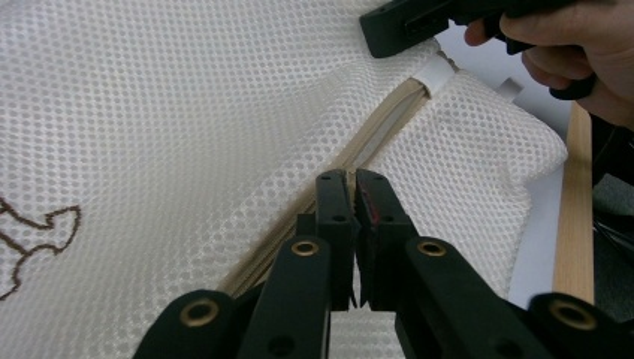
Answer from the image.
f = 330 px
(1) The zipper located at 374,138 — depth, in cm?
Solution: The depth is 14.6 cm.
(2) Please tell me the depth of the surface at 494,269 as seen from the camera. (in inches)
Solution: 5.3 in or so.
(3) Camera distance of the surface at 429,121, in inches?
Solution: About 5.9 in from the camera.
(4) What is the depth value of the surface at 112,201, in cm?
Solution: Its depth is about 15.1 cm.
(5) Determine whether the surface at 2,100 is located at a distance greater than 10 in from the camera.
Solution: No
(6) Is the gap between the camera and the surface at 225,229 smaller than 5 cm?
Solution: No
